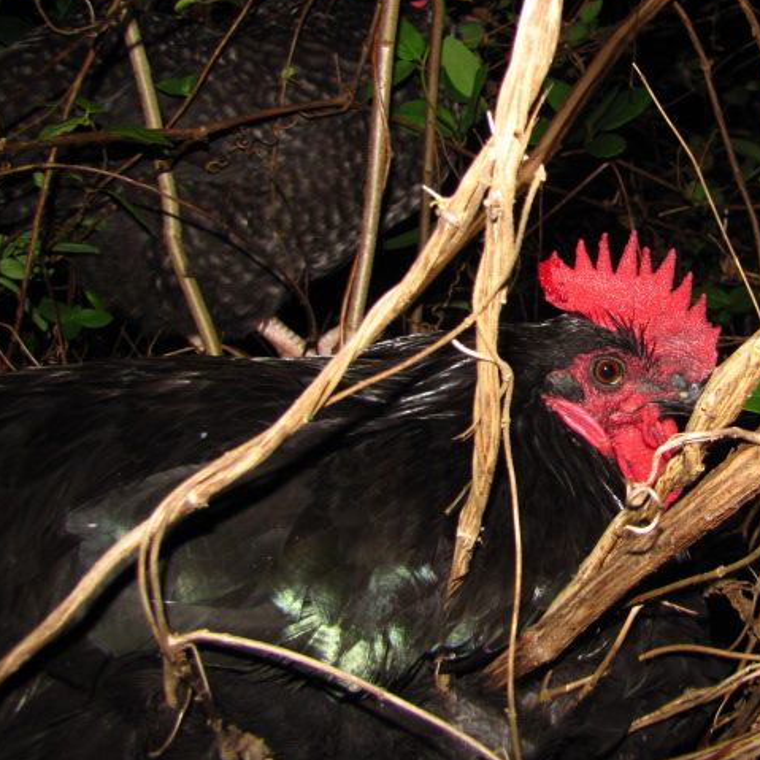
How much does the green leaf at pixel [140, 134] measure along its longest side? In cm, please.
3.8 centimetres.
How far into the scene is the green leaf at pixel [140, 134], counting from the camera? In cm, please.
64.3 centimetres.
